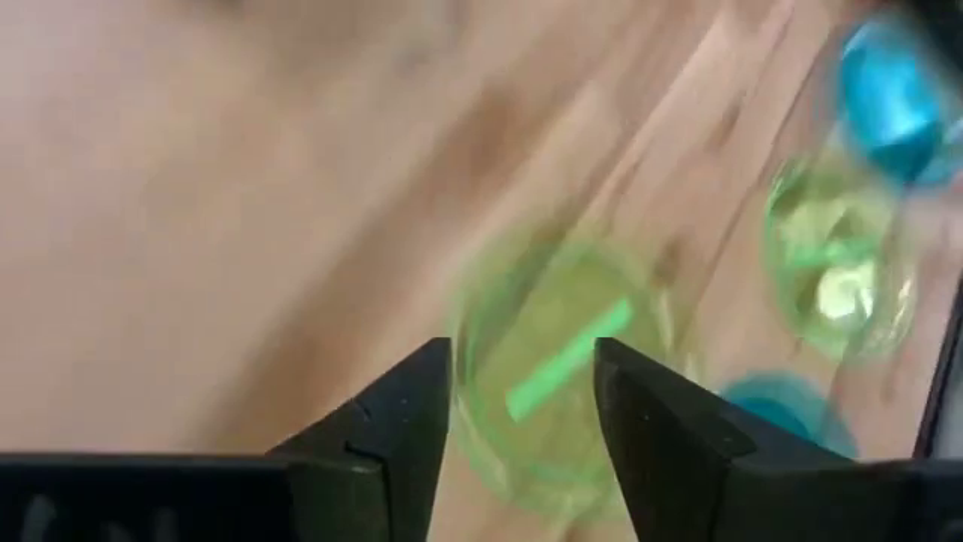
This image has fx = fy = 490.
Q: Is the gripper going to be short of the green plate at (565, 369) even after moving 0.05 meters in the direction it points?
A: yes
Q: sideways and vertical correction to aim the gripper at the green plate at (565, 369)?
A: right: 0.033 meters; down: 0.082 meters
